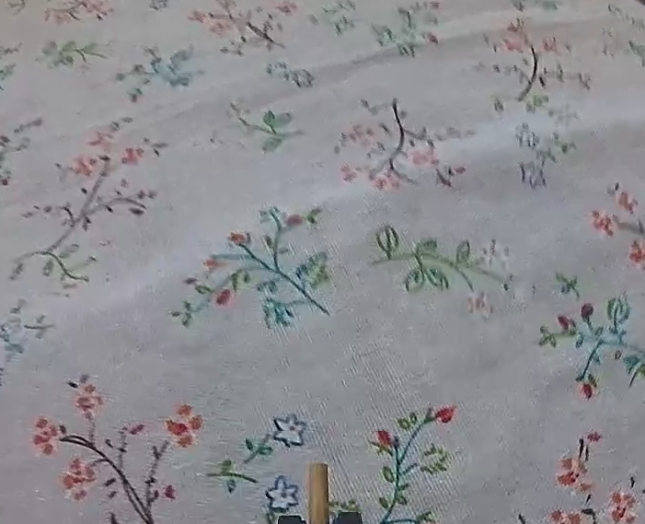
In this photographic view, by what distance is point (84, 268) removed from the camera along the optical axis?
18.9 cm

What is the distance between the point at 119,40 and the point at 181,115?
3.19 inches

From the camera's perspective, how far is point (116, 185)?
211mm

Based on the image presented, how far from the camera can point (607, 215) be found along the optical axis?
0.196 meters

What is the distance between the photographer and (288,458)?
150mm

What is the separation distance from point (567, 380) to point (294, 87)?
6.32 inches

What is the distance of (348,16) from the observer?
27.0cm

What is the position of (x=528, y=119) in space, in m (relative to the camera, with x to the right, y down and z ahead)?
(0.085, -0.063, 0.224)

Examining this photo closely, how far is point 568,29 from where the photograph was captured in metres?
0.268

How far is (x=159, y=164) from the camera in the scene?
0.709ft

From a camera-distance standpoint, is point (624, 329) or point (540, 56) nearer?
point (624, 329)

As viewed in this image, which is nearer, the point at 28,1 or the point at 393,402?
the point at 393,402

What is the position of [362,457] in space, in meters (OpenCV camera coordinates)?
(0.011, 0.054, 0.150)

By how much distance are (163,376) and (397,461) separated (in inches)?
2.91

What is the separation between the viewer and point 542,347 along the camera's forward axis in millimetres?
168

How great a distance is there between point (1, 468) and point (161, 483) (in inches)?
2.18
